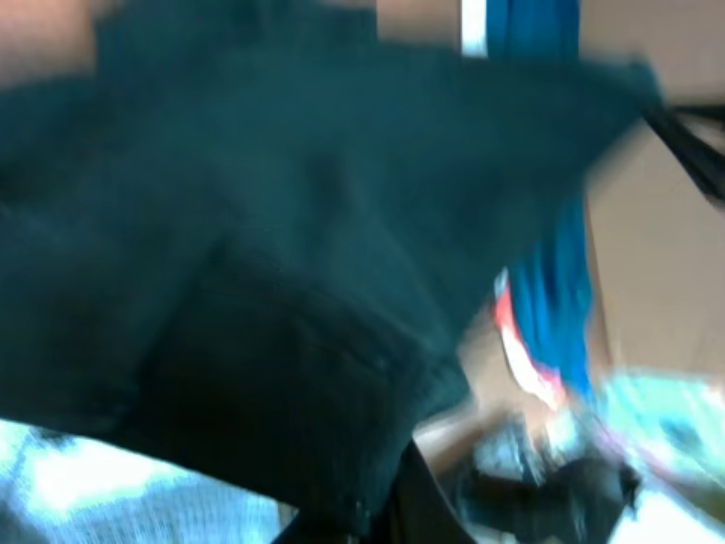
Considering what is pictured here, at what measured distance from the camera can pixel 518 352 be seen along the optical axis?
0.592 metres

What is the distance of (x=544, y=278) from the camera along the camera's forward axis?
61.5 cm

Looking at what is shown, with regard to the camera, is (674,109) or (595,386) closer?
(674,109)

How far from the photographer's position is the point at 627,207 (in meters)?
0.760

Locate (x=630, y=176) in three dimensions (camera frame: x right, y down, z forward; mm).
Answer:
(419, -150, 746)

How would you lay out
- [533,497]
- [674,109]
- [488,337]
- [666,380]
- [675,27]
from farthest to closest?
[666,380] → [675,27] → [488,337] → [533,497] → [674,109]

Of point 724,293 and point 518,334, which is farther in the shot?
point 724,293

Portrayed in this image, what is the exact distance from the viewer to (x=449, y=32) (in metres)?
0.553

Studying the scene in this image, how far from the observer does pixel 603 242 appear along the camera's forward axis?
796mm

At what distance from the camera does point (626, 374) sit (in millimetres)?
841

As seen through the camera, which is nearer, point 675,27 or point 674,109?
point 674,109

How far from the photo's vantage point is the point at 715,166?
0.986 feet

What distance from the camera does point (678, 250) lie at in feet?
2.401

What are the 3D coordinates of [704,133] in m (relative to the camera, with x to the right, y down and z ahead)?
(0.220, -0.089, 0.304)

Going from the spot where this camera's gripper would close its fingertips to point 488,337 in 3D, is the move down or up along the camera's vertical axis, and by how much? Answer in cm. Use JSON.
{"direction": "down", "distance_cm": 4.1}

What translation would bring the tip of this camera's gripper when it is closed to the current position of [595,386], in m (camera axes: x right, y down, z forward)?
(0.371, 0.148, 0.670)

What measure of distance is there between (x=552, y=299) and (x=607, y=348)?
0.289 metres

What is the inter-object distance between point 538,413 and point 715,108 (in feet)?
1.377

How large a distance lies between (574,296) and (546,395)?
5.78 inches

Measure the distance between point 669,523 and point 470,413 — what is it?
20.7 centimetres

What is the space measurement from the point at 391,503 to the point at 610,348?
89.3 centimetres

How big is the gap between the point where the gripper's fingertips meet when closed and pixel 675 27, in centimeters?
85.3

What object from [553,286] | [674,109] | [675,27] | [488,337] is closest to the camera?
[674,109]

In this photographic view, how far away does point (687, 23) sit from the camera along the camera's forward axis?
68.7 centimetres

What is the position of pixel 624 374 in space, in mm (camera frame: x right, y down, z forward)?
(464, 180, 844)
